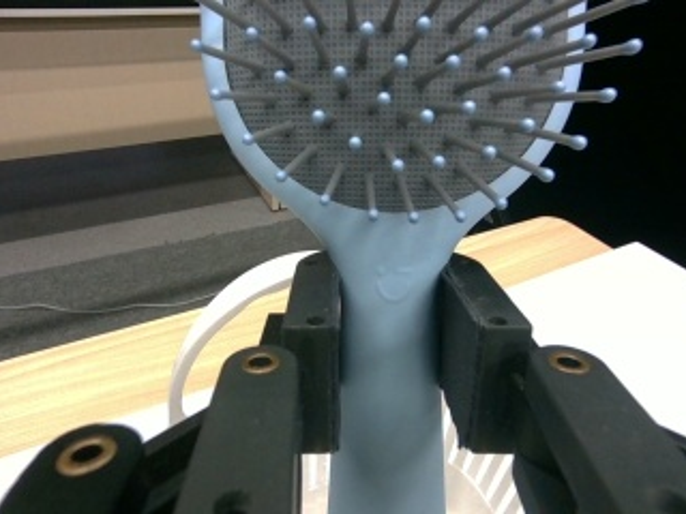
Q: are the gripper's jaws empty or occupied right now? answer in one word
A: occupied
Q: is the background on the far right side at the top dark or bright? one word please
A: dark
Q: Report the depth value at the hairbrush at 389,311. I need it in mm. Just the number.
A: 91
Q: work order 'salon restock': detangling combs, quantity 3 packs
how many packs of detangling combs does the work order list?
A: 3 packs
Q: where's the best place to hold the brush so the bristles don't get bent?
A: by the handle
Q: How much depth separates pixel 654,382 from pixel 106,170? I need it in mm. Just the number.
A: 1770
